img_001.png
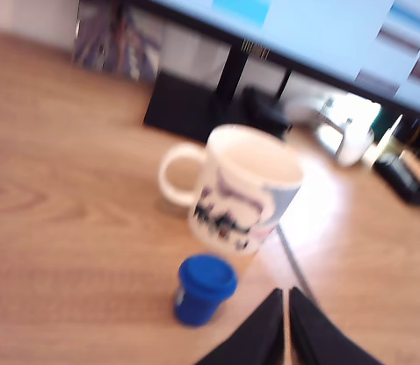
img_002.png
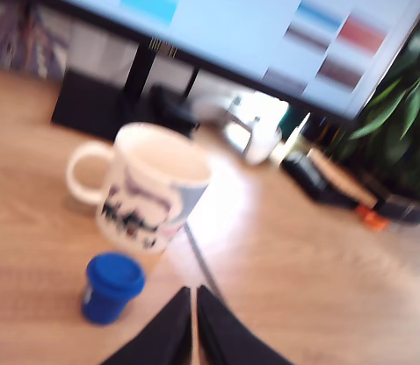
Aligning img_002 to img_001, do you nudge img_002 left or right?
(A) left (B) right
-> B
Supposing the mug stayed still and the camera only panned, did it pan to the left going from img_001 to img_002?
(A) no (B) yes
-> A
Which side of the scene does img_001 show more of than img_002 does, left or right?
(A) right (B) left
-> B
